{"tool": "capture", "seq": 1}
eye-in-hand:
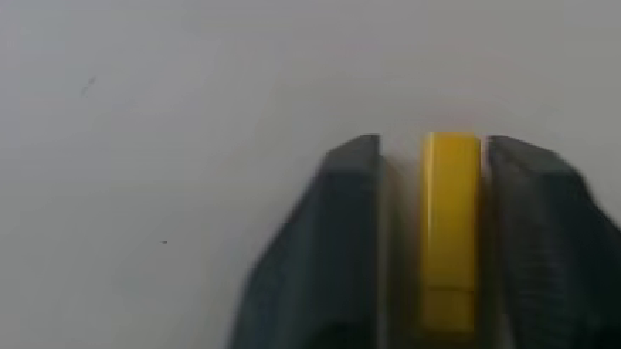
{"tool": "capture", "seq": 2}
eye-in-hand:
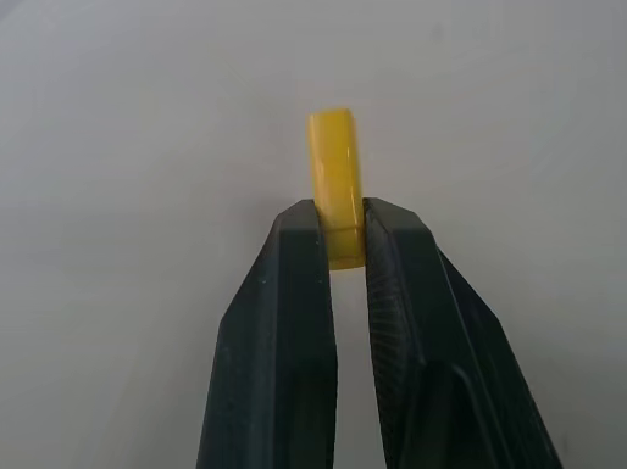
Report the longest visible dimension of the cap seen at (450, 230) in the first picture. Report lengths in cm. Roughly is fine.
3 centimetres
